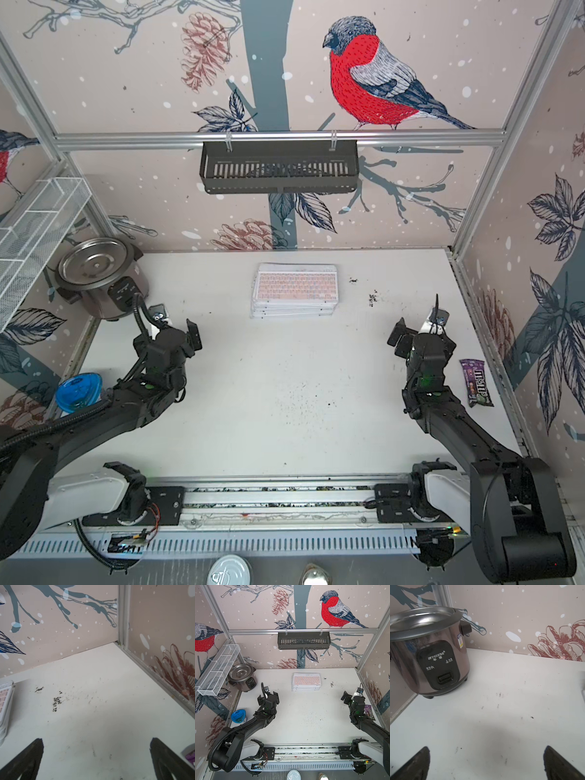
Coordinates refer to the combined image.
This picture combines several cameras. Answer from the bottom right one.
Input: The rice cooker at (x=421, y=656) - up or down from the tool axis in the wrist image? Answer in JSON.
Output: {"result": "up"}
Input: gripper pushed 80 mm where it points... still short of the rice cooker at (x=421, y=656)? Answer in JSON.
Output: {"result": true}
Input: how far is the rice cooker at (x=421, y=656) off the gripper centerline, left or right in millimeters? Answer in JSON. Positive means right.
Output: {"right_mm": -123}
